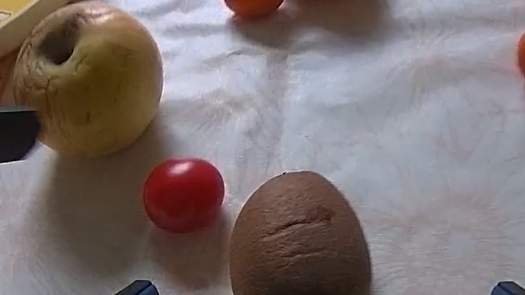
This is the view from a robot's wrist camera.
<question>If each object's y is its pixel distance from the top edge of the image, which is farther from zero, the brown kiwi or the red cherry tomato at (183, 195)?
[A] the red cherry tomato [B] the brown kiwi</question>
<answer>B</answer>
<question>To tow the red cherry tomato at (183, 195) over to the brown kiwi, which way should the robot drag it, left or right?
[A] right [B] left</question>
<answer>A</answer>
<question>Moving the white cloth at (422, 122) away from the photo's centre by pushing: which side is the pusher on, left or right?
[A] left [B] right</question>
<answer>A</answer>
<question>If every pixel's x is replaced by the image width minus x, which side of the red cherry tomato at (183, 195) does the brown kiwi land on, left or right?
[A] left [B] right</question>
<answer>A</answer>
